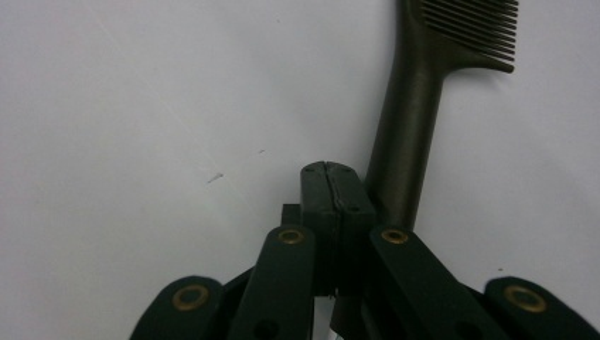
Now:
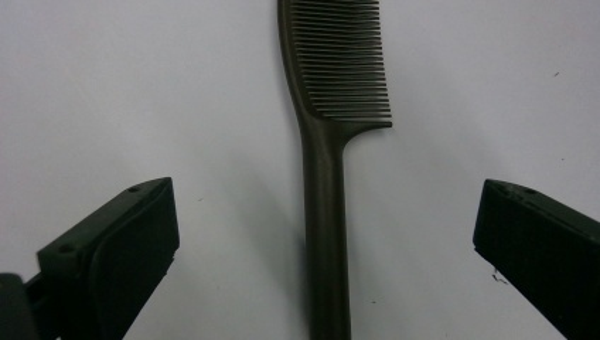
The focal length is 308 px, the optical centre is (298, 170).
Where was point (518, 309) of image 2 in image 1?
out of view
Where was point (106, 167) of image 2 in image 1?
[142, 119]
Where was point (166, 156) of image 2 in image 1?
[213, 100]
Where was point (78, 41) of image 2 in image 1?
out of view
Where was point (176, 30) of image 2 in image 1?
out of view
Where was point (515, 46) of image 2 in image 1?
out of view
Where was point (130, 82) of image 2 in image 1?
[165, 17]
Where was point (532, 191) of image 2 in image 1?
on the gripper
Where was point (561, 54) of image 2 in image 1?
out of view
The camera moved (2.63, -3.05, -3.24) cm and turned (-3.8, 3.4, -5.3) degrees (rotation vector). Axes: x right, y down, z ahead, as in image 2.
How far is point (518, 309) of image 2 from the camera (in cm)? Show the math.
In image 1: out of view, so can't triangulate
Depth by eye: about 16.1 cm
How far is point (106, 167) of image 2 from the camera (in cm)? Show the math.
In image 1: (142, 119)
Lens distortion: small
Without the rotation = (142, 119) rotated by (3.8, -3.4, 5.3) degrees = (122, 80)
Shift in y = 80 - 167 = -87 px
Pixels from centre = 80 - 170 = -90 px
Depth = (focal length * move down - pixels from centre * move ahead) / shift = (308 * (-3.05) - (-90) * (-3.24)) / (-87) = (-939.4 - 291.6) / (-87) = -1231 / (-87) = 14.1 cm
